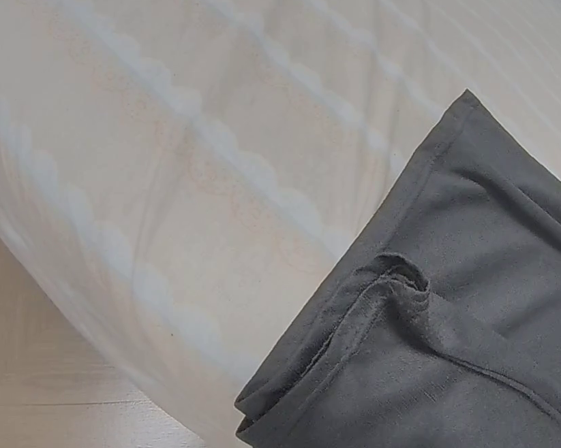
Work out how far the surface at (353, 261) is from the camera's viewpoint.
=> 17.2 cm.
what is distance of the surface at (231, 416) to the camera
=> 16.0 cm.
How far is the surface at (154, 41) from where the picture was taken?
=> 21.3 cm.
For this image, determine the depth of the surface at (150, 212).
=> 17.1 cm.
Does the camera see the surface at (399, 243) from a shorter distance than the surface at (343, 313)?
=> Nope.
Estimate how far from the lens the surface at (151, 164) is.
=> 17.9 cm.
